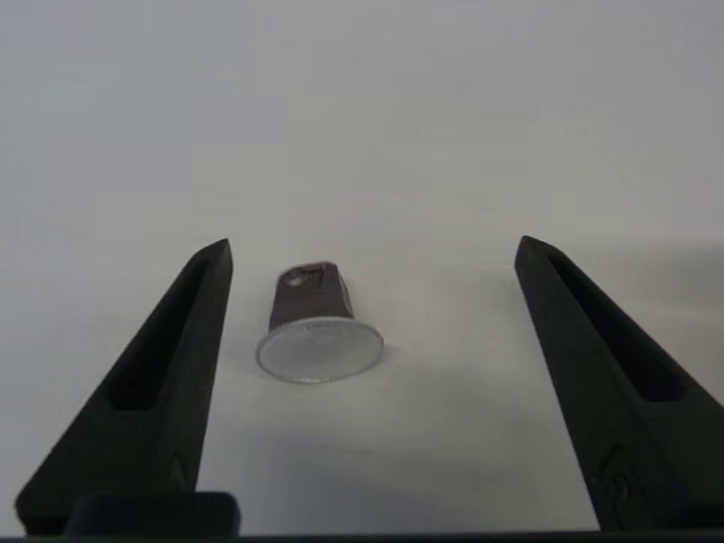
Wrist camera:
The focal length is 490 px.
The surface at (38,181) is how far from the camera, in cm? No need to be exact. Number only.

20

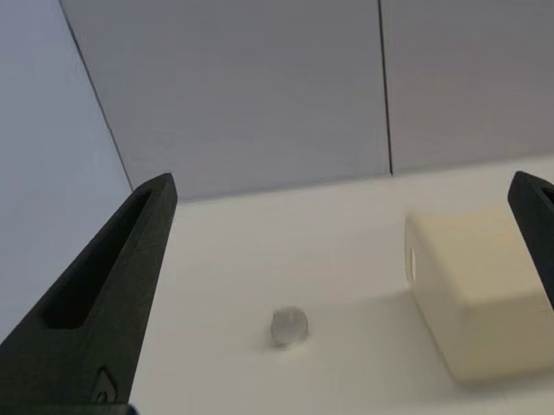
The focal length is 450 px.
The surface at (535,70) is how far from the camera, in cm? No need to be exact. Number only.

58

